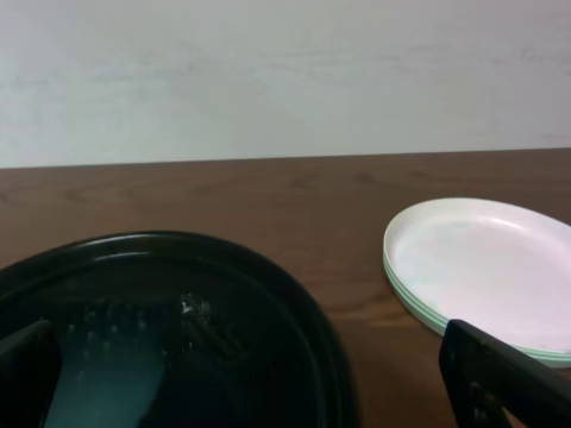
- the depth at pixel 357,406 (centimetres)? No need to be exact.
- 25 cm
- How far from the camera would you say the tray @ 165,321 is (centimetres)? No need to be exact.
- 32 cm
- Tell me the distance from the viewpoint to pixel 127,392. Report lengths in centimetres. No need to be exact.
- 26 cm
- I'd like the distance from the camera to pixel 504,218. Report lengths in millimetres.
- 402 mm
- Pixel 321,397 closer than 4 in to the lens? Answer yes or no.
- no
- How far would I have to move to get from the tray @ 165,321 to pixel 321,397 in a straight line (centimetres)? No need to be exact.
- 14 cm
